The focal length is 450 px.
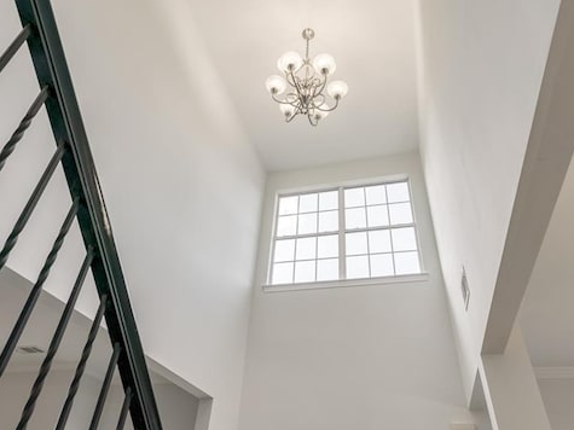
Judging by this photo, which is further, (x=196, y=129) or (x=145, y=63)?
(x=196, y=129)

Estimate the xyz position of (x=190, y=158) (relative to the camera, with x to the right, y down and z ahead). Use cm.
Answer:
(-91, -53, 418)

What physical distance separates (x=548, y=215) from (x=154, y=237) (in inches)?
102

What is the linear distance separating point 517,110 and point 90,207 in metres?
1.43

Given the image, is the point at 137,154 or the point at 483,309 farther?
the point at 137,154

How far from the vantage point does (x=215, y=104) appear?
195 inches

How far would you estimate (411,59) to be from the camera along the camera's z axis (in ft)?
15.8

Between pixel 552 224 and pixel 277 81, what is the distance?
255 centimetres

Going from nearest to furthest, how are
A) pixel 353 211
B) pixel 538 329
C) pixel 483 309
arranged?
pixel 483 309, pixel 538 329, pixel 353 211

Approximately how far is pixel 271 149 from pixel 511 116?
15.4ft

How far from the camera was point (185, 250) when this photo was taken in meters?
3.86

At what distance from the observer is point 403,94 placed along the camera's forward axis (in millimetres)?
5261

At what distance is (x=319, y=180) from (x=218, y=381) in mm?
3137

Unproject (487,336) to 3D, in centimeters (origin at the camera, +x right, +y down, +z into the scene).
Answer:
(122, 73, 273)

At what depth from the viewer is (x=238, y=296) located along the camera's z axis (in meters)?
4.96

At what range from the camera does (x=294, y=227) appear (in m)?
6.05

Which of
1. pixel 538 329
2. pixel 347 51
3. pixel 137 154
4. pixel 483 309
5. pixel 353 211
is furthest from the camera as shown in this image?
pixel 353 211

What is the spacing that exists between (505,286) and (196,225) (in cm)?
274

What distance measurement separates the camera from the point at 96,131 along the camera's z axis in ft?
9.18

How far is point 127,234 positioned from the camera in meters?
3.01

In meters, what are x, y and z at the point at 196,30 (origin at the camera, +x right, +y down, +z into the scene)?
(-0.95, -1.93, 4.60)

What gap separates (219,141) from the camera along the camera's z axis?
4933mm
